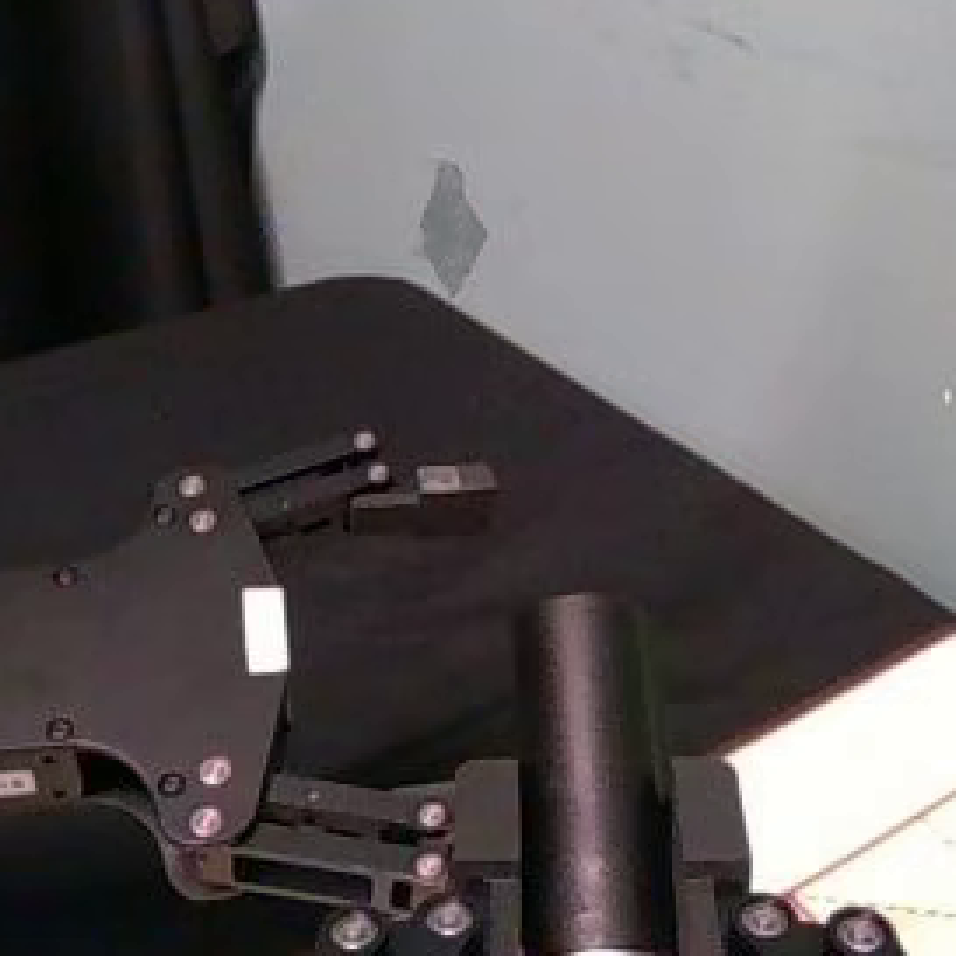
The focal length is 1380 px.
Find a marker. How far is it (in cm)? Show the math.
Location: (597, 737)
Edges: (522, 841), (669, 837)
Apparent size = sqrt((669 - 522)**2 + (841 - 837)**2) = 147 px
Real size ~ 1.7 cm
Depth = focal length * real size / apparent size = 1380 * 1.7 / 147 = 16.0 cm
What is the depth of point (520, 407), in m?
0.628
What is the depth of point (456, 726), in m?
0.447
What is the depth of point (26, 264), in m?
1.046
